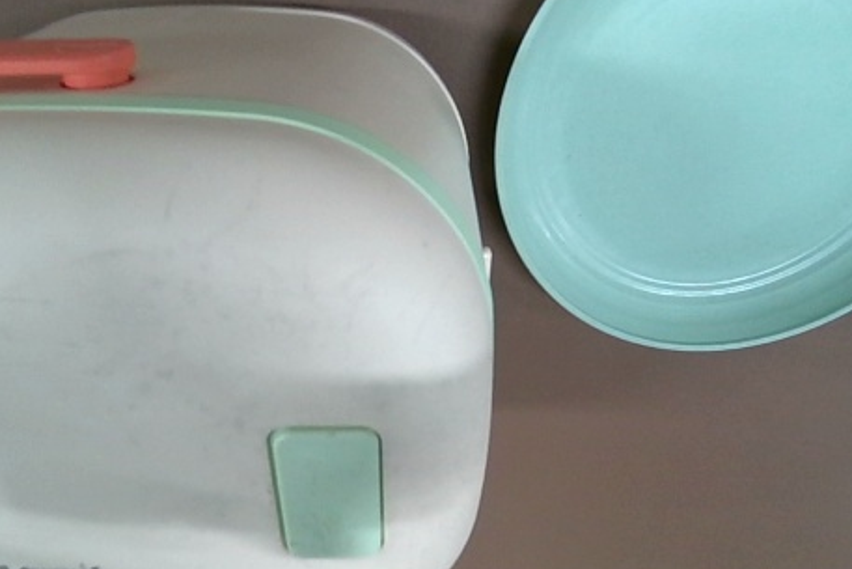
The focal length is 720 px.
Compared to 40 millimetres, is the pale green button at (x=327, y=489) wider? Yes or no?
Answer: No.
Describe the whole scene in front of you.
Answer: A white, round-cornered object with a pale green band, a pale green rectangular panel and an orange-red handle-like part fills the left side. A round turquoise dish with a raised rim is at the upper right, partly out of view. Both are against a plain brownish surface.
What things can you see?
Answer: I can see a rounded white object with green and orange-red parts, and a round turquoise dish.
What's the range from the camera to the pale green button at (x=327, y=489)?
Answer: Roughly 171 millimetres from the viewpoint.
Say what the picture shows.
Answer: The picture shows a rounded white appliance-like object beside a turquoise dish on a brownish surface.
